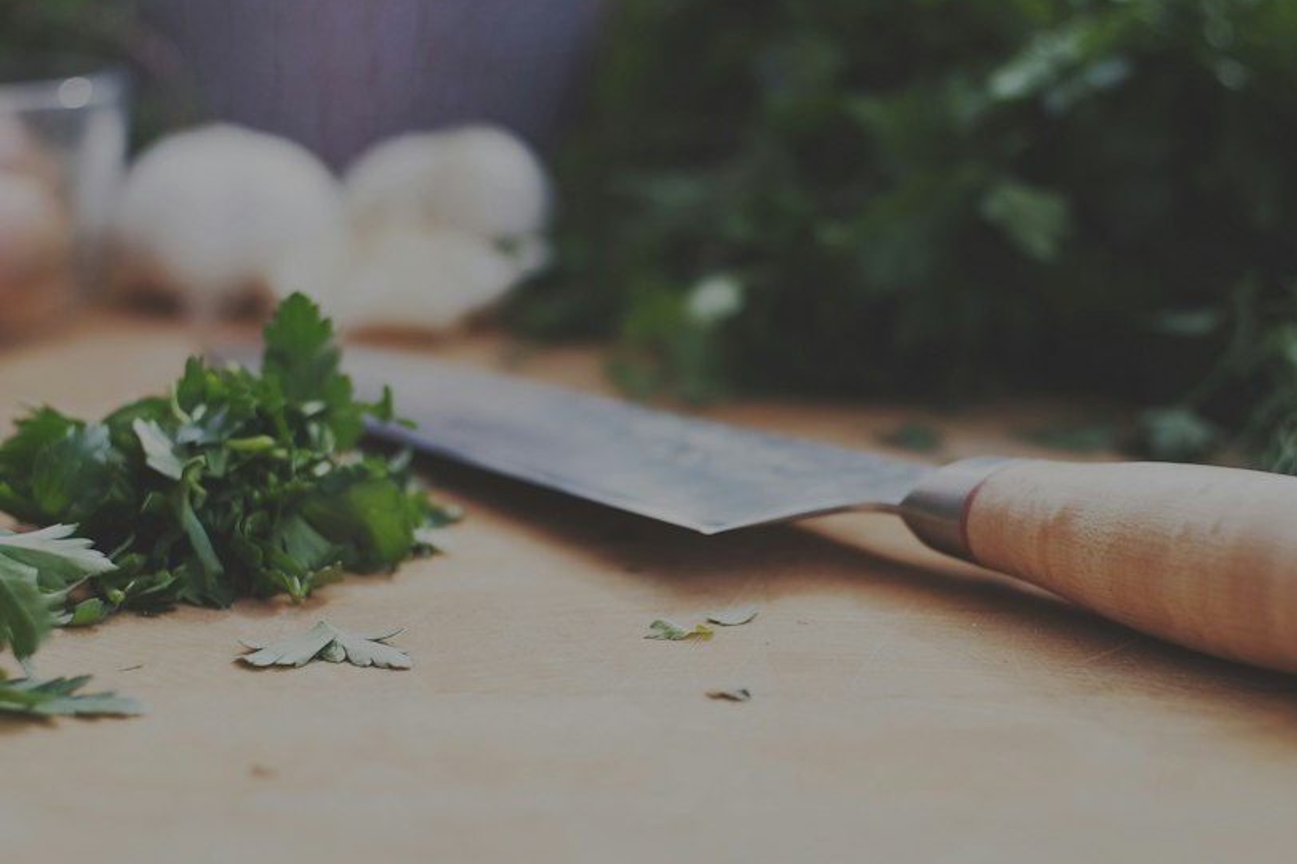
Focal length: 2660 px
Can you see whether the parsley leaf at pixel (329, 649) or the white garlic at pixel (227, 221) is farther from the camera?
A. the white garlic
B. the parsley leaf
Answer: A
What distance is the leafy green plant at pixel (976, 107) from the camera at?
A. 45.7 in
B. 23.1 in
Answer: B
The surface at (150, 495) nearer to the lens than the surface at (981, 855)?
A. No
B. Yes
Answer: A
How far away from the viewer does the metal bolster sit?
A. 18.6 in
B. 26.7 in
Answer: A
